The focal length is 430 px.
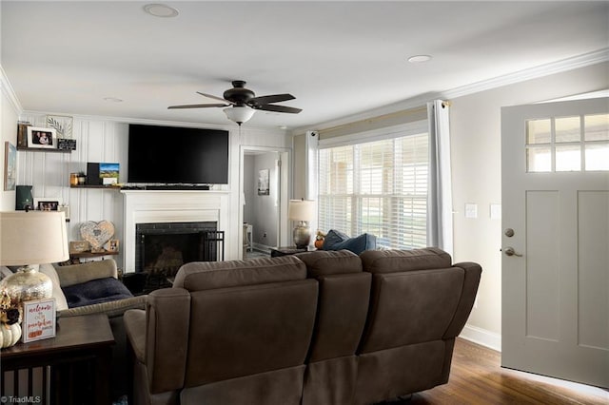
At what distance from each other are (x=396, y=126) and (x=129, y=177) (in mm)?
3690

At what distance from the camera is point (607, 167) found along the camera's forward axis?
3.01m

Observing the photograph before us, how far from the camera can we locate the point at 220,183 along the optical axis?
6598mm

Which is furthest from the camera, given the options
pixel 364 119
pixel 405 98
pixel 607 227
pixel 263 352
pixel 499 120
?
pixel 364 119

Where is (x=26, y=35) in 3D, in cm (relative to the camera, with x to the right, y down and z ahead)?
(-188, -113, 289)

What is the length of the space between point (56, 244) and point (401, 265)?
73.5 inches

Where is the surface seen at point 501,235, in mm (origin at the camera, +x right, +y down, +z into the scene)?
(1600, 266, 3479)

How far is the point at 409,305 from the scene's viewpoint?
2.55 meters

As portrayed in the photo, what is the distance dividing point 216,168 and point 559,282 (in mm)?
4811

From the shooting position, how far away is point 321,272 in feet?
7.81

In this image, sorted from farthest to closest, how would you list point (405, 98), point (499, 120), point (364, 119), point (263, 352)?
point (364, 119) > point (405, 98) > point (499, 120) > point (263, 352)

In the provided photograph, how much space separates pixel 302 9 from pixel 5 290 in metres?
2.14

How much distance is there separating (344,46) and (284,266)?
5.58 feet

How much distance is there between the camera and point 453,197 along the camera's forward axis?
4398mm

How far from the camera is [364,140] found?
18.5 ft

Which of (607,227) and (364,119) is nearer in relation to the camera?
(607,227)

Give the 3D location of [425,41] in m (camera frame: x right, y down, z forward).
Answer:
(0.84, -1.11, 2.96)

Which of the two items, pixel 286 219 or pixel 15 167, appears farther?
pixel 286 219

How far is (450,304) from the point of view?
2701 millimetres

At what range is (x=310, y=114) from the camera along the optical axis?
5742mm

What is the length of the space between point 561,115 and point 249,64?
2437mm

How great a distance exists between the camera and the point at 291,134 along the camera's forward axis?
23.8ft

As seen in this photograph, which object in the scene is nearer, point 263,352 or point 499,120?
point 263,352
